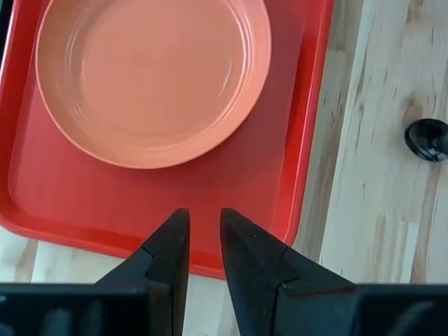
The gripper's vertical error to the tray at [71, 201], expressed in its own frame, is 9.8 cm down.
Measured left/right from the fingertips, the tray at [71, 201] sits 13.8 cm left.
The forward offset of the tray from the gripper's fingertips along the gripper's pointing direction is 22.1 cm.
